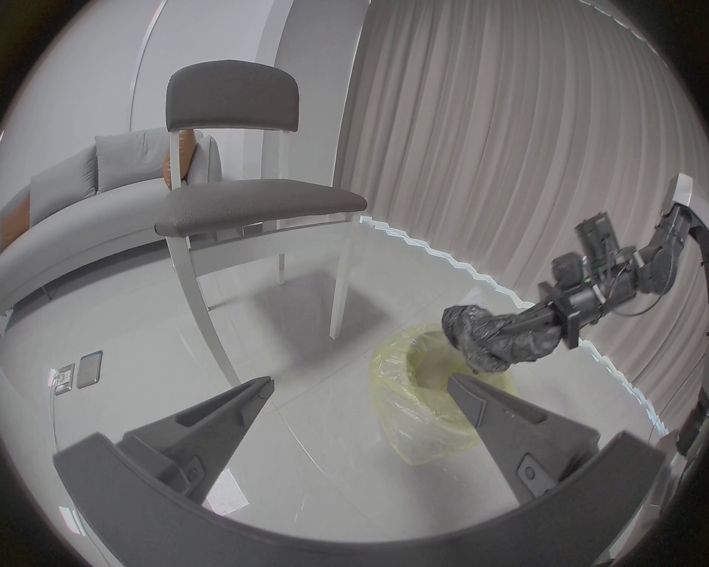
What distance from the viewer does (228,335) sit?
54.3 centimetres

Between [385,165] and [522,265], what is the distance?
54.94 inches

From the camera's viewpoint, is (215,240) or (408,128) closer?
(215,240)

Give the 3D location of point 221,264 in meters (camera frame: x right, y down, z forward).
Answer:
(-0.197, -0.030, 0.246)

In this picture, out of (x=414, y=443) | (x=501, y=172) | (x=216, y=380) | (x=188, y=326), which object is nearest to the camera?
(x=414, y=443)

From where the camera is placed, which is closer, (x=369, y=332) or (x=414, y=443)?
(x=414, y=443)

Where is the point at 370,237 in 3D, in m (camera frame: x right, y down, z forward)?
(0.125, -0.382, 1.525)

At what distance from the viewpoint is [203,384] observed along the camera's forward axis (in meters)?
0.391

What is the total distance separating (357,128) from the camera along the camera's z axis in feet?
5.398

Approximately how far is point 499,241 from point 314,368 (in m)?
1.387

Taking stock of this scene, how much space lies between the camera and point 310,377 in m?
0.495

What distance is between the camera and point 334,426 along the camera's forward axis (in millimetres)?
395

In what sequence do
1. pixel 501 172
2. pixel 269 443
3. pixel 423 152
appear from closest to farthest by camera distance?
1. pixel 269 443
2. pixel 501 172
3. pixel 423 152

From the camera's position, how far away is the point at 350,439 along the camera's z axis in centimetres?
37.4

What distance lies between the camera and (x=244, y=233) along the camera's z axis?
261 millimetres

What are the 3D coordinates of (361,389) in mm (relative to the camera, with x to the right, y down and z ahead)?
(18, 290, 490)

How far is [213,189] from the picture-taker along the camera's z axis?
0.304 meters

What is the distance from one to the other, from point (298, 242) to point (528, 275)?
1479 mm

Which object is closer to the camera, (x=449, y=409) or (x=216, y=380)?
(x=449, y=409)

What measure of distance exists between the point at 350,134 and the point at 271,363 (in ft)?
7.247

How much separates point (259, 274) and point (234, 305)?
0.764ft

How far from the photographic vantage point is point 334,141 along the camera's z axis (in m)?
1.852

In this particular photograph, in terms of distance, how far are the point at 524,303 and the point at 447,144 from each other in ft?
4.285
